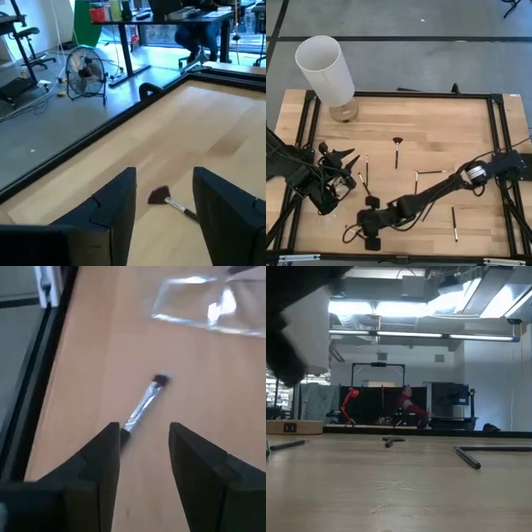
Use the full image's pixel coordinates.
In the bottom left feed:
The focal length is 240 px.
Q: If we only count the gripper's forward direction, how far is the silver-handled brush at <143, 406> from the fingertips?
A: That'd be 4.7 cm.
